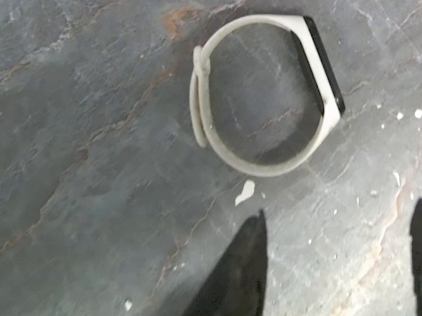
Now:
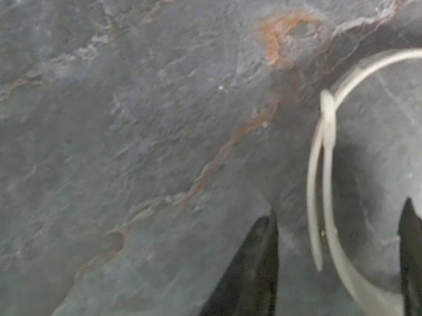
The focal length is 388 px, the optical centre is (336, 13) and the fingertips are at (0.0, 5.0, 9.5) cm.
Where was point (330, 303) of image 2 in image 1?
[218, 175]
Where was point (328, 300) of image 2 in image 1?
[216, 173]
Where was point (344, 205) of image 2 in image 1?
[222, 116]
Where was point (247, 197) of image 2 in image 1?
[162, 119]
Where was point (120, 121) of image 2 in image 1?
[81, 83]
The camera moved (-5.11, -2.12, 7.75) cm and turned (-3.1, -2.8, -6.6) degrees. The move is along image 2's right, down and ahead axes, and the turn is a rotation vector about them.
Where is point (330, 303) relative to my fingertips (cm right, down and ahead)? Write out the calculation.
Same point in image 1: (218, 175)
Lens distortion: small
Without the rotation = (218, 175) rotated by (3.1, 2.8, 6.6) degrees = (225, 136)
Disparity in y = 136 − 303 = -167 px
Pixels from centre = 136 − 13 = 123 px
Depth = (focal length × move down − pixels from centre × move ahead) ÷ disparity = (388 × (-2.12) − 123 × 7.75) ÷ (-167) = (-822.56 − 953.25) ÷ (-167) = -1775.81 ÷ (-167) = 10.6 cm
Right of the camera ≈ -0.2 cm
Down from the camera ≈ 7.4 cm
From the fingertips = (right, down, depth) − fingertips = (-0.2, 7.4, 10.6) − (0.0, 5.0, 9.5) = (-0.2, 2.4, 1.1) cm
Between the fingers? no
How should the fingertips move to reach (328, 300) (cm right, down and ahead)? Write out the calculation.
Same point in image 1: (216, 173)
Lens distortion: small
Without the rotation = (216, 173) rotated by (3.1, 2.8, 6.6) degrees = (223, 134)
Disparity in y = 134 − 300 = -166 px
Pixels from centre = 134 − 13 = 121 px
Depth = (focal length × move down − pixels from centre × move ahead) ÷ disparity = (388 × (-2.12) − 121 × 7.75) ÷ (-166) = (-822.56 − 937.75) ÷ (-166) = -1760.31 ÷ (-166) = 10.6 cm
Right of the camera ≈ -0.2 cm
Down from the camera ≈ 7.4 cm
From the fingertips = (right, down, depth) − fingertips = (-0.2, 7.4, 10.6) − (0.0, 5.0, 9.5) = (-0.2, 2.4, 1.1) cm
Between the fingers? no
